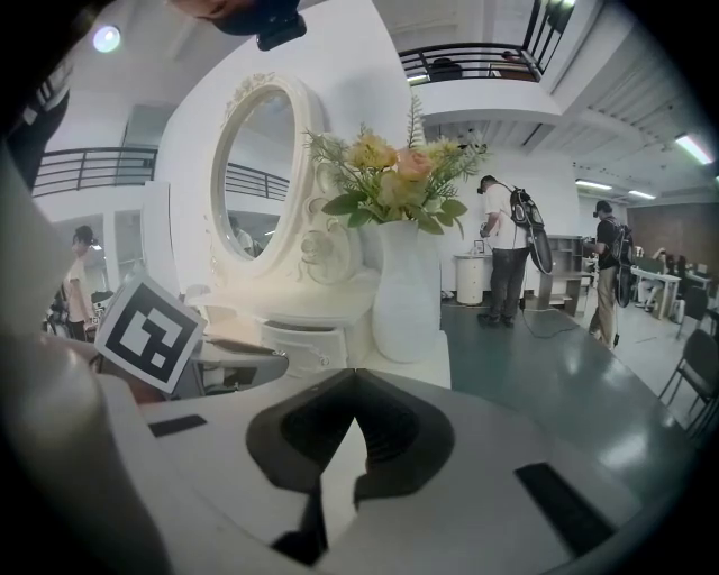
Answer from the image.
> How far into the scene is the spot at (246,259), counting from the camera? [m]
~0.469 m
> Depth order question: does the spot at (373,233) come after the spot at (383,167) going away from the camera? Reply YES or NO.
YES
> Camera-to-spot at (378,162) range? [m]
~0.166 m
